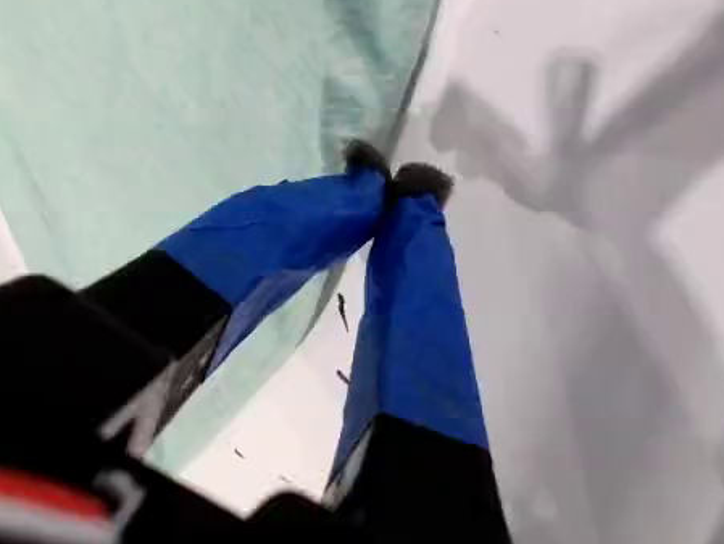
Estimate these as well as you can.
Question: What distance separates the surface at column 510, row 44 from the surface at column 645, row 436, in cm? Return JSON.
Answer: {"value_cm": 8.3}

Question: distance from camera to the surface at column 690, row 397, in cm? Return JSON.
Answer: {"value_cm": 15.0}

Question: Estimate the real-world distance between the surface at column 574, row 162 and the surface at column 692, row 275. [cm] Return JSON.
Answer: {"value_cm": 3.0}

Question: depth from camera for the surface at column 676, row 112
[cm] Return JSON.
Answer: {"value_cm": 13.7}

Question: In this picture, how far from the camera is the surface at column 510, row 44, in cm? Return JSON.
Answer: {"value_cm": 15.6}

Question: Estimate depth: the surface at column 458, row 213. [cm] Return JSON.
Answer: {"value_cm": 17.5}

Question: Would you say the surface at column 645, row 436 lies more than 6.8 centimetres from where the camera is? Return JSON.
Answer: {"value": true}

